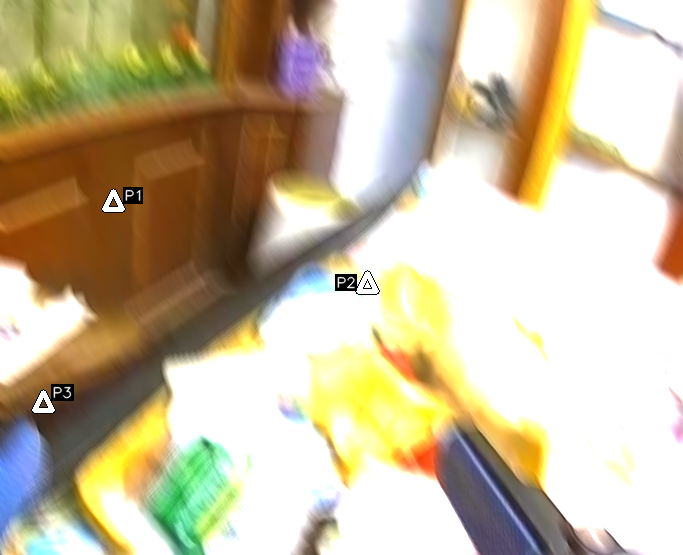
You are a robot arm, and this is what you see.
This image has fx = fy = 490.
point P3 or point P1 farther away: point P1
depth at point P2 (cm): 37.0
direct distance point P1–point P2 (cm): 88.1
